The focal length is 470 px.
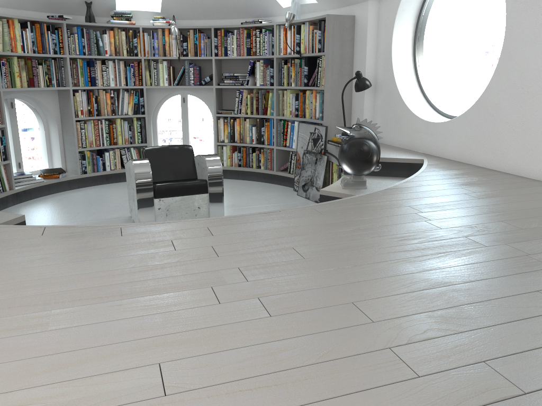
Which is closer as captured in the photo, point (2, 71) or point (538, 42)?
point (538, 42)

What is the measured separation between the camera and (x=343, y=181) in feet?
12.4

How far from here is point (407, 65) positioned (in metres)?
4.85

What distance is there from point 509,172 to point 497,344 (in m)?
2.57

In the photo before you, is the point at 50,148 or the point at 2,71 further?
the point at 50,148

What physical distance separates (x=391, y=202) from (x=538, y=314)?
131cm

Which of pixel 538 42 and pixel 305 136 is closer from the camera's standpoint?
pixel 538 42

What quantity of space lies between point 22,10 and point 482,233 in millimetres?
5640

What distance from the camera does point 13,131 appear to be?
9.21 m

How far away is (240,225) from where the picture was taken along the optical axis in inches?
89.6

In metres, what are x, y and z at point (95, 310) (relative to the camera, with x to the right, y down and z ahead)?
(-0.54, 0.38, 1.45)

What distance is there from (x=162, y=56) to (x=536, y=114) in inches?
183

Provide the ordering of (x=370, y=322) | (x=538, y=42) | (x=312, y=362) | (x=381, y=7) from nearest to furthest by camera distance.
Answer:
(x=312, y=362) < (x=370, y=322) < (x=538, y=42) < (x=381, y=7)

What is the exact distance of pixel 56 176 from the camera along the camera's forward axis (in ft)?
19.0

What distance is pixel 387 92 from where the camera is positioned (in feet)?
16.1

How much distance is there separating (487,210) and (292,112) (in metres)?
3.68

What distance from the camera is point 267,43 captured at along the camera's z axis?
5.93 m

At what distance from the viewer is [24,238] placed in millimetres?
2102

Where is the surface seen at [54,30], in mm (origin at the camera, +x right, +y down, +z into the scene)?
(-2573, -1883, 5584)

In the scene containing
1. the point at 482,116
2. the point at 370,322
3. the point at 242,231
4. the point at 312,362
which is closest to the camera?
the point at 312,362

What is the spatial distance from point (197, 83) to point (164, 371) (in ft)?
18.3

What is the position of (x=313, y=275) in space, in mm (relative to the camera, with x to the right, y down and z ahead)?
(153, 313, 1703)

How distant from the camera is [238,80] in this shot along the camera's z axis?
20.5 feet
